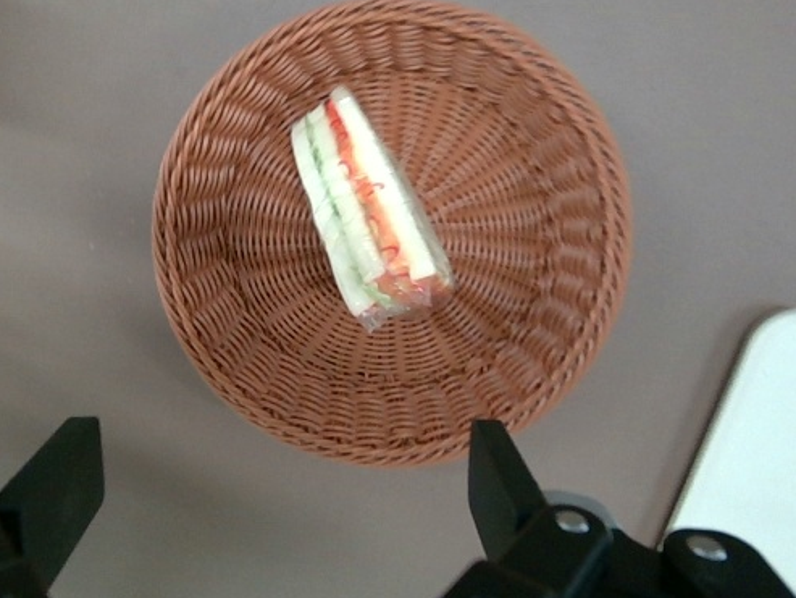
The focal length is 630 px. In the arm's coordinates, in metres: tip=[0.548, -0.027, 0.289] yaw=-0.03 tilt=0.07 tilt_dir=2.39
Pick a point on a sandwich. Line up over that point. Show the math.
Sandwich: at (365, 212)
Where the gripper would land: (338, 254)
Offset right in the picture: about 0.020 m
Offset up in the picture: about 0.039 m
Picture right, in the arm's axes = (cos(yaw), sin(yaw)) = (cos(-0.03), sin(-0.03)) = (1.000, -0.030)
Picture up, in the arm's axes = (-sin(yaw), cos(yaw)) = (0.030, 1.000)
Move = offset right * picture right + offset up * picture up = 0.020 * (1.000, -0.030) + 0.039 * (0.030, 1.000) = (0.021, 0.038) m
New position = tip + move = (0.548, -0.027) + (0.021, 0.038) = (0.569, 0.011) m
Length of the move = sqrt(0.021^2 + 0.038^2) = 0.043 m
Lined up to begin with (within 0.02 m)? 0.043 >= 0.02, so no
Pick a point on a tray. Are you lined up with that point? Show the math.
Tray: at (783, 456)
Where the gripper would land: (338, 254)
Offset right in the picture: about 0.318 m
Offset up in the picture: about -0.149 m
Picture right, in the arm's axes = (cos(yaw), sin(yaw)) = (cos(-0.03), sin(-0.03)) = (1.000, -0.030)
Picture up, in the arm's axes = (-sin(yaw), cos(yaw)) = (0.030, 1.000)
Move = offset right * picture right + offset up * picture up = 0.318 * (1.000, -0.030) + (-0.149) * (0.030, 1.000) = (0.314, -0.159) m
New position = tip + move = (0.548, -0.027) + (0.314, -0.159) = (0.862, -0.186) m
Length of the move = sqrt(0.314^2 + (-0.159)^2) = 0.352 m
Lined up (within 0.02 m)? 0.352 >= 0.02, so no
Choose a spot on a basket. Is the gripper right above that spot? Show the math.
Basket: at (541, 315)
Where the gripper would land: (338, 254)
Offset right in the picture: about 0.137 m
Offset up in the picture: about -0.039 m
Picture right, in the arm's axes = (cos(yaw), sin(yaw)) = (cos(-0.03), sin(-0.03)) = (1.000, -0.030)
Picture up, in the arm's axes = (-sin(yaw), cos(yaw)) = (0.030, 1.000)
Move = offset right * picture right + offset up * picture up = 0.137 * (1.000, -0.030) + (-0.039) * (0.030, 1.000) = (0.136, -0.043) m
New position = tip + move = (0.548, -0.027) + (0.136, -0.043) = (0.684, -0.070) m
Length of the move = sqrt(0.136^2 + (-0.043)^2) = 0.143 m
Lined up (within 0.02 m)? 0.143 >= 0.02, so no
